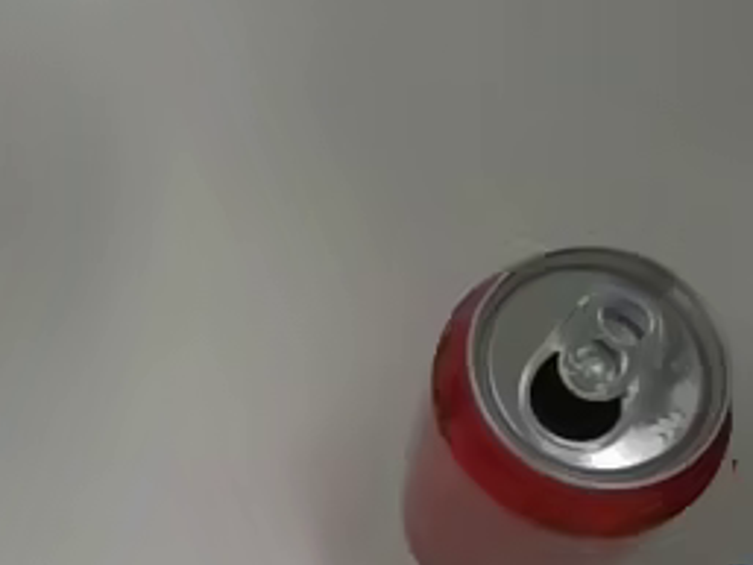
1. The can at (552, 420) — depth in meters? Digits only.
0.238
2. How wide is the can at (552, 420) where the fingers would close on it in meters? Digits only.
0.061
